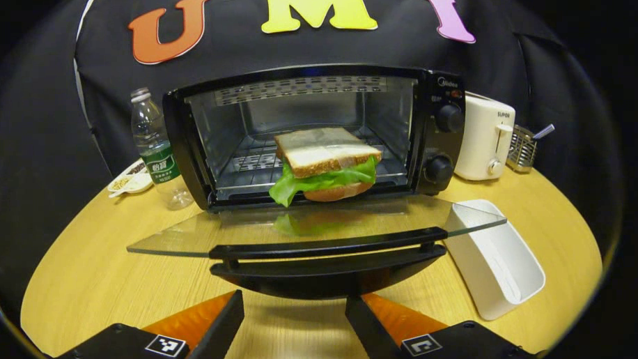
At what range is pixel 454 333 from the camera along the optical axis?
0.060 metres

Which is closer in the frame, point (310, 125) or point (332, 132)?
point (332, 132)

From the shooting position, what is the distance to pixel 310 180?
8.46 inches

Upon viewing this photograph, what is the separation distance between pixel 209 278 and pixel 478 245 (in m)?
0.267

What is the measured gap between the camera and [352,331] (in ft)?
0.454

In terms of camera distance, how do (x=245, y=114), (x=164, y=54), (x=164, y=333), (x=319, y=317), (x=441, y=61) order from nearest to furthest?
(x=164, y=333) → (x=319, y=317) → (x=245, y=114) → (x=164, y=54) → (x=441, y=61)

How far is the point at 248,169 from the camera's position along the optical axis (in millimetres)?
305

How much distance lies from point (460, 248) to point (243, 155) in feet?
1.098

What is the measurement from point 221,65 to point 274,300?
68.0 cm

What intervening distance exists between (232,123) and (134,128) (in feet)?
0.522

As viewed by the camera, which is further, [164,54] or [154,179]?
[164,54]

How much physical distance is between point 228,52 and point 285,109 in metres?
0.366

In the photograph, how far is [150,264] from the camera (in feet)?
0.639

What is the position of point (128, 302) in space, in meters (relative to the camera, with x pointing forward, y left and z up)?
(0.138, 0.208, -0.149)

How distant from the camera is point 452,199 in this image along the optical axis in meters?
0.298

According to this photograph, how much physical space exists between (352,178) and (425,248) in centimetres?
12.2

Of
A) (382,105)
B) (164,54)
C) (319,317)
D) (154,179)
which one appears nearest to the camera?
(319,317)

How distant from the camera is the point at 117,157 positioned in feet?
1.912

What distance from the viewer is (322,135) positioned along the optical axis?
28.1 centimetres

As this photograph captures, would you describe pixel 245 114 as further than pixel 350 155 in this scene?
Yes

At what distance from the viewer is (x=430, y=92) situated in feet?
0.649

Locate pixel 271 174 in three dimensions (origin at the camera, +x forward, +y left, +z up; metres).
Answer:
(0.290, 0.062, 0.008)

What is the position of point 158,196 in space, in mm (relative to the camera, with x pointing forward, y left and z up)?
(337, 299, -29)
